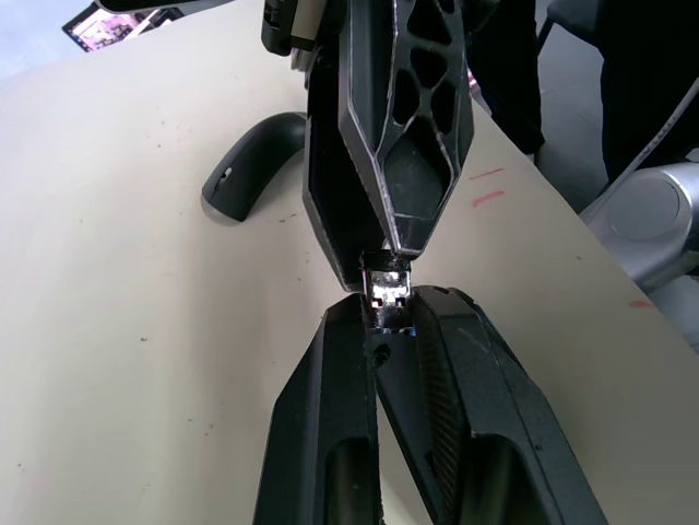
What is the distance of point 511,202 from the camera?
0.25 metres

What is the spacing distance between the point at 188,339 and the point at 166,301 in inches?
1.47

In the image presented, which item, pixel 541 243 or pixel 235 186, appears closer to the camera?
pixel 541 243

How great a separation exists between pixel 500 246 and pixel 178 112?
13.36 inches

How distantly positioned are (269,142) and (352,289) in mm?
218

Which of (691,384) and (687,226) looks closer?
(691,384)

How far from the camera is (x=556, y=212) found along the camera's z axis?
0.774ft

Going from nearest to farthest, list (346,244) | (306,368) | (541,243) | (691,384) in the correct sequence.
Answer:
(306,368) < (346,244) < (691,384) < (541,243)

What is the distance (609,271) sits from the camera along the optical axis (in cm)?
20.7

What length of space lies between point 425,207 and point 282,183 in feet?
0.76

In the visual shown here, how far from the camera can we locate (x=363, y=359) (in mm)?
72

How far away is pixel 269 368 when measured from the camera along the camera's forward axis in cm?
21.8

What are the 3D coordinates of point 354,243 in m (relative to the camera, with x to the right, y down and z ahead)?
(0.001, -0.006, 0.116)

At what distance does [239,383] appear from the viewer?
0.713ft

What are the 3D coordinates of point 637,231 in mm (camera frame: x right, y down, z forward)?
(252, -29, 370)

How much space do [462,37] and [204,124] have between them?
34.4 cm

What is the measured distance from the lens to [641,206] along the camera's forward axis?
0.37m

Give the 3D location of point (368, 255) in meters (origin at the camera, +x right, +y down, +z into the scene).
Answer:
(0.004, -0.002, 0.100)

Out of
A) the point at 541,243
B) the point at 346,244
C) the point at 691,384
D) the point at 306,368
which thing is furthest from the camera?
the point at 541,243

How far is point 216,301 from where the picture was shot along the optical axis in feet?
0.84

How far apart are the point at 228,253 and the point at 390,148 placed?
211mm

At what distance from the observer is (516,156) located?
269 mm

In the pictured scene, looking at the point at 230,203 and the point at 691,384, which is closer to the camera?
the point at 691,384
